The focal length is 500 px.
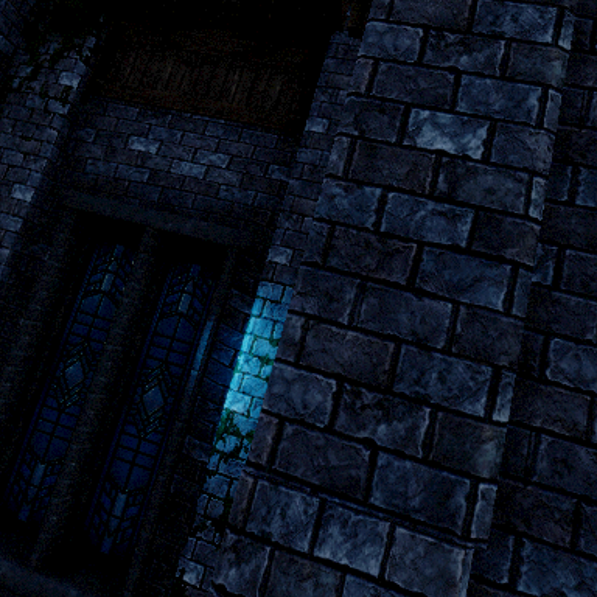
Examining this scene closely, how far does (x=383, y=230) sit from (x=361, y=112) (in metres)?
0.51

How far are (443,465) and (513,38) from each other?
168cm

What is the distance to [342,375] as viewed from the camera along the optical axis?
183 centimetres

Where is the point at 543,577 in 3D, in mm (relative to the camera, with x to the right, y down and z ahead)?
(867, 980, 1944)

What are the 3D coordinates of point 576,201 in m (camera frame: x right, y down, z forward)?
(1.17, -0.42, 2.14)

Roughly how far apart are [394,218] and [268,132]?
13.3ft

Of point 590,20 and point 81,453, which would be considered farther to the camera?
point 81,453

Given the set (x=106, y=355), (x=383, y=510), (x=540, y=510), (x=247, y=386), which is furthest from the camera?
(x=106, y=355)

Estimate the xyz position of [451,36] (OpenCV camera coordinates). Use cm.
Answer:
(63, -110, 200)

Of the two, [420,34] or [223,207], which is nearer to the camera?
[420,34]

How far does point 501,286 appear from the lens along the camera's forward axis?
6.00ft

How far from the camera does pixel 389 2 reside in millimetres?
2053

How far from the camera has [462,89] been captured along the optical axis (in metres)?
1.96

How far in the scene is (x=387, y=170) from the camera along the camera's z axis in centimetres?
193

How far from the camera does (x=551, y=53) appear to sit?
1.95 metres

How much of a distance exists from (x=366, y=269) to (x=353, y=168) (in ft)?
1.36

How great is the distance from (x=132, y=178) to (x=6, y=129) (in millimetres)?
1633

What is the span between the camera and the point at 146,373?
5.61m

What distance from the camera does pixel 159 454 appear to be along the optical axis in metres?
5.46

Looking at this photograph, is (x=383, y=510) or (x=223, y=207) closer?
(x=383, y=510)

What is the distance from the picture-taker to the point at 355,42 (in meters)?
5.33

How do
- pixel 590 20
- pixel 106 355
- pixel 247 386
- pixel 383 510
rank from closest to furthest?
pixel 383 510 → pixel 590 20 → pixel 247 386 → pixel 106 355

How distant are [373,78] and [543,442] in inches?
62.1
